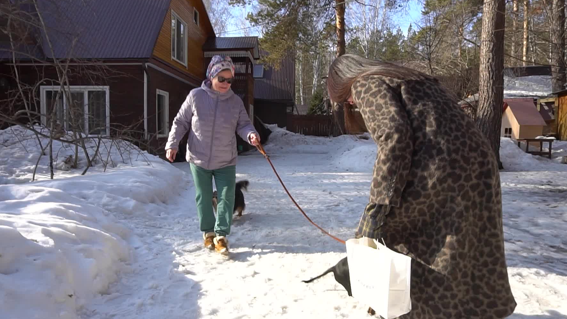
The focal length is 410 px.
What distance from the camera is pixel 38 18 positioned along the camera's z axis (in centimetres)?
920

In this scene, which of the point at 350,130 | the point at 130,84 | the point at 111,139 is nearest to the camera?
the point at 350,130

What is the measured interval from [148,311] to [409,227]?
6.33 feet

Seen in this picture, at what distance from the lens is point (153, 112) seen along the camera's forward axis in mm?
12992

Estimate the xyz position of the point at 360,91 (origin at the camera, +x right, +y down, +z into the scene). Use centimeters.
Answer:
(40, -35, 210)

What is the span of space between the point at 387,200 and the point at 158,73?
510 inches

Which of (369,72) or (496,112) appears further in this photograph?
(496,112)

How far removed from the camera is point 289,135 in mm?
22930

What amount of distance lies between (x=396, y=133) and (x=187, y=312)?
193cm

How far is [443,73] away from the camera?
1688 centimetres

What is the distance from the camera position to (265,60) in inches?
847

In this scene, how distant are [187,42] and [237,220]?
42.1ft

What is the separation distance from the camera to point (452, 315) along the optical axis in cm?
187

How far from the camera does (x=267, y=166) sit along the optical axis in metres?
12.6

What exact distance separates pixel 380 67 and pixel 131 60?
1157 cm

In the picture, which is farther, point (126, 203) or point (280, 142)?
point (280, 142)

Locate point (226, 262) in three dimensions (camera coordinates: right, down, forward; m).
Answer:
(-0.54, 0.98, 3.87)

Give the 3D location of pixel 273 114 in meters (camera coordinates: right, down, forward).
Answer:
(-0.76, -3.30, 29.89)

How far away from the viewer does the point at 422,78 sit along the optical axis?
2.05 m

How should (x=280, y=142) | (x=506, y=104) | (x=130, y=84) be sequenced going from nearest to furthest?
1. (x=130, y=84)
2. (x=506, y=104)
3. (x=280, y=142)

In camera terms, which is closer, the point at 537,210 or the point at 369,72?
the point at 369,72

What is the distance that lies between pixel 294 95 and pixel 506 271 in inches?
1136

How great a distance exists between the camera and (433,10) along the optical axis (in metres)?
15.9
